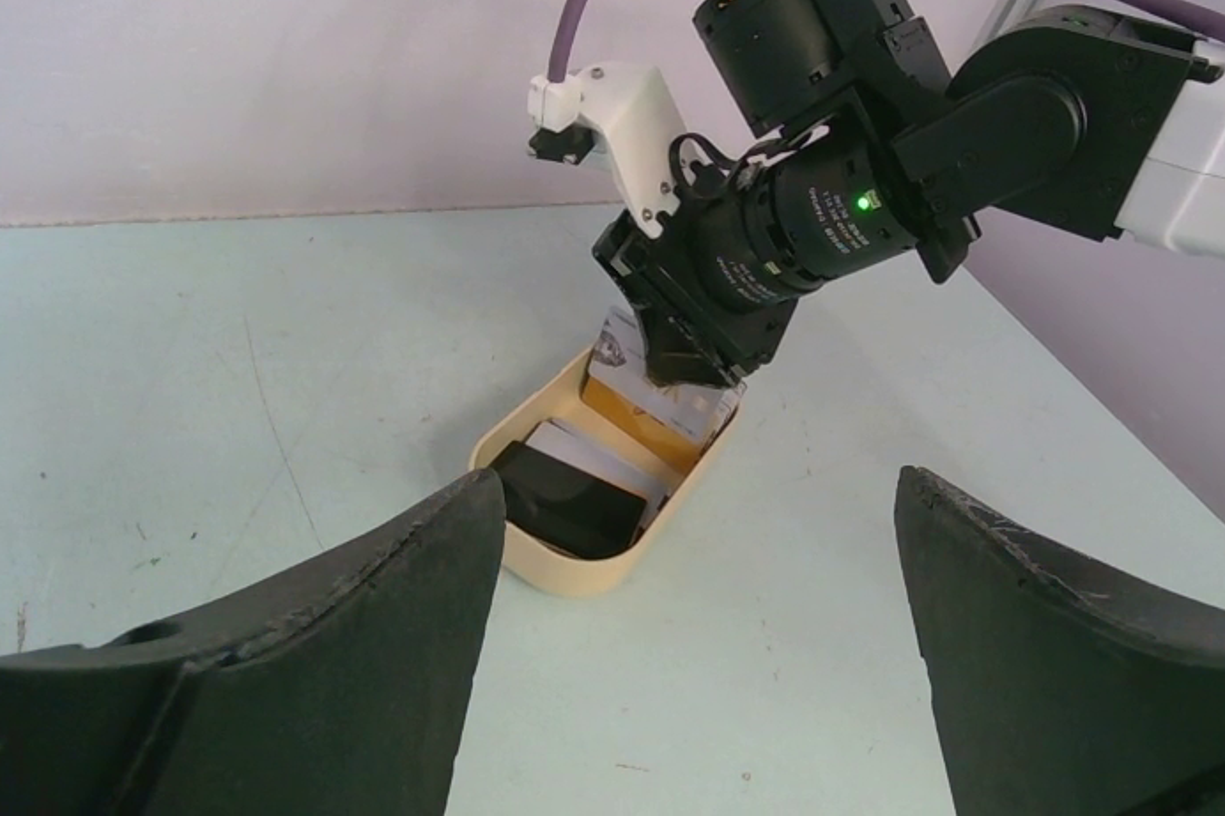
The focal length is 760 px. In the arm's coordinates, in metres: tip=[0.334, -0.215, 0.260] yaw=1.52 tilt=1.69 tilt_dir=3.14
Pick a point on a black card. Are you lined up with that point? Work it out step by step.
Black card: pixel (579, 514)
Going straight down, the gripper lands: below the image
Error right in the image ≈ 0.007 m
Error up in the image ≈ 0.165 m
Image right, in the arm's axes = (cos(yaw), sin(yaw)) = (cos(1.52), sin(1.52)) = (0.051, 0.999)
Image up, in the arm's axes = (-sin(yaw), cos(yaw)) = (-0.999, 0.051)
Move = error right × image right + error up × image up = 0.007 × (0.051, 0.999) + 0.165 × (-0.999, 0.051) = (-0.164, 0.015) m
Goal = tip + move = (0.334, -0.215) + (-0.164, 0.015) = (0.170, -0.200) m
Length of the move = √((-0.164)² + 0.015²) = 0.165 m
Lined up (within 0.02 m)? 0.165 ≥ 0.02, so no
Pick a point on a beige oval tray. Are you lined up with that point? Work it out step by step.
Beige oval tray: pixel (563, 576)
Going straight down, the gripper lands: below the image
Error right in the image ≈ 0.004 m
Error up in the image ≈ 0.125 m
Image right, in the arm's axes = (cos(yaw), sin(yaw)) = (cos(1.52), sin(1.52)) = (0.051, 0.999)
Image up, in the arm's axes = (-sin(yaw), cos(yaw)) = (-0.999, 0.051)
Move = error right × image right + error up × image up = 0.004 × (0.051, 0.999) + 0.125 × (-0.999, 0.051) = (-0.125, 0.010) m
Goal = tip + move = (0.334, -0.215) + (-0.125, 0.010) = (0.209, -0.205) m
Length of the move = √((-0.125)² + 0.010²) = 0.125 m
Lined up (within 0.02 m)? 0.125 ≥ 0.02, so no
